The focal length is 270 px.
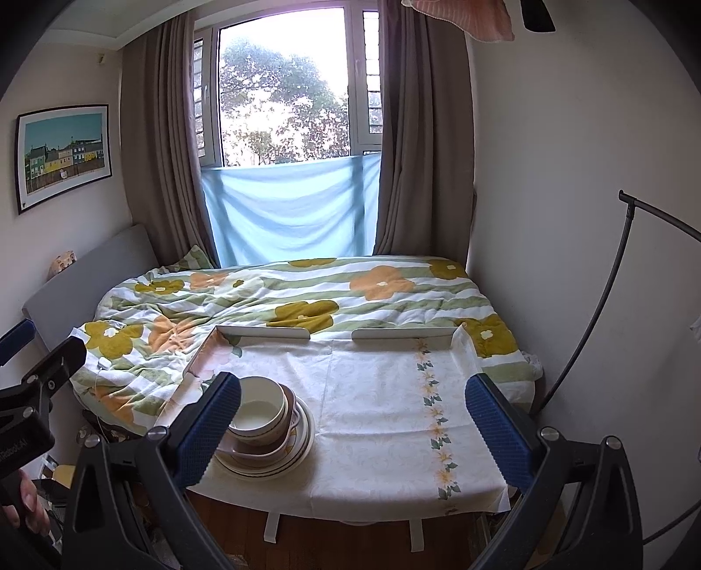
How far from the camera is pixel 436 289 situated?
120.5 cm

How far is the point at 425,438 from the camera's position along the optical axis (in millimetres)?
410

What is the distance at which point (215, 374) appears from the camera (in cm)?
55.6

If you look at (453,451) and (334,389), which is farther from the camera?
(334,389)

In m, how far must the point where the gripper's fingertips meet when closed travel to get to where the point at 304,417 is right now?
0.34

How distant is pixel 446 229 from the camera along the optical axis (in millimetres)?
1500

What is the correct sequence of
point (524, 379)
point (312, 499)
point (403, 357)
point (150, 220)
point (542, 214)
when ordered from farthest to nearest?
point (150, 220), point (542, 214), point (524, 379), point (403, 357), point (312, 499)

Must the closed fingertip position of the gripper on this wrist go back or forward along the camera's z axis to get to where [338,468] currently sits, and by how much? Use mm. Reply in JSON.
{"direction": "forward", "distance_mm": 240}

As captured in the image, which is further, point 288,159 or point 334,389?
point 288,159

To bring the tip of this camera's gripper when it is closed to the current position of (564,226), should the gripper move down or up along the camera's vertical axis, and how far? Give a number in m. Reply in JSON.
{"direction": "up", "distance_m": 0.281}

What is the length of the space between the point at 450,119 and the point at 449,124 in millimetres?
32

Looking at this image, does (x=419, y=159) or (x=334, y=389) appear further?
(x=419, y=159)

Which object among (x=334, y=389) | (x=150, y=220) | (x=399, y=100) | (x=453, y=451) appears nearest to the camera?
(x=453, y=451)

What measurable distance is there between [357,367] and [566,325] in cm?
72.6

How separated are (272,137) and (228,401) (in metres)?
1.74

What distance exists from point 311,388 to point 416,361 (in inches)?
9.43

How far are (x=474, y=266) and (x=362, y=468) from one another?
137.6 cm

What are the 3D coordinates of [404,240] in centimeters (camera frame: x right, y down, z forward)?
(31.3, -34.8, 155.0)

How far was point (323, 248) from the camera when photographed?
5.750ft

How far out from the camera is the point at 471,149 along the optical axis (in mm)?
1232

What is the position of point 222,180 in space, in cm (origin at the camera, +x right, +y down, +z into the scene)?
(-83.3, -76.4, 148.2)

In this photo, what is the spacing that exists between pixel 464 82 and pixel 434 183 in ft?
2.22

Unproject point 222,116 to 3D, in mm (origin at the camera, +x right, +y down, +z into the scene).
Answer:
(-834, -1183, 1302)

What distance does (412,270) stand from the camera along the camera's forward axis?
1.33m

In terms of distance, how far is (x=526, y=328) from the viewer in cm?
95.0

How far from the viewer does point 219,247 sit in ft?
5.62

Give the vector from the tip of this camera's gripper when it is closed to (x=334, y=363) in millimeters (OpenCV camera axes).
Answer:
(-39, 108, 460)
